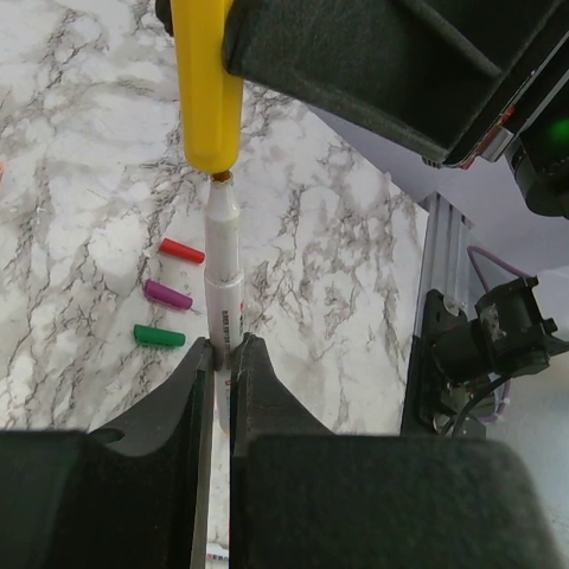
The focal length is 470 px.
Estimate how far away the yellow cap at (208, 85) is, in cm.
7.7
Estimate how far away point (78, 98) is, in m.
0.43
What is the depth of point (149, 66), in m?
0.51
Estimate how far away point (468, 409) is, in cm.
48.9
